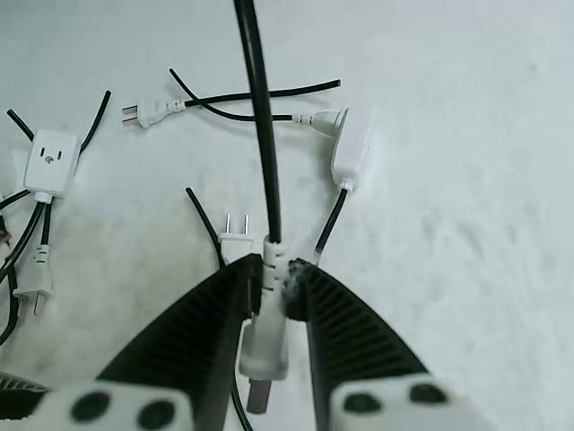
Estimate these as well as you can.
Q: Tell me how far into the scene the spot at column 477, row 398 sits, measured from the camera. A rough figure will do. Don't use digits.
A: two hundred twenty millimetres
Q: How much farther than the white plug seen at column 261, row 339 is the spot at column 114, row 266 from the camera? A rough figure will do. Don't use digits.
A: one hundred fifty-six millimetres
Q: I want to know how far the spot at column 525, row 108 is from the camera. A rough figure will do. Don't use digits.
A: two hundred eighty-five millimetres
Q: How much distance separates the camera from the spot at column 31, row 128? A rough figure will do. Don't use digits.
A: three hundred fifty-seven millimetres
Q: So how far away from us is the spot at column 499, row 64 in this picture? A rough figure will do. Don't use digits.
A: three hundred four millimetres
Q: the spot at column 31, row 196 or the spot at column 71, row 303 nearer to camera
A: the spot at column 71, row 303
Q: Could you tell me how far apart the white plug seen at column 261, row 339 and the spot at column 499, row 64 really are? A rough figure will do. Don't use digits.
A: two hundred eighty-two millimetres
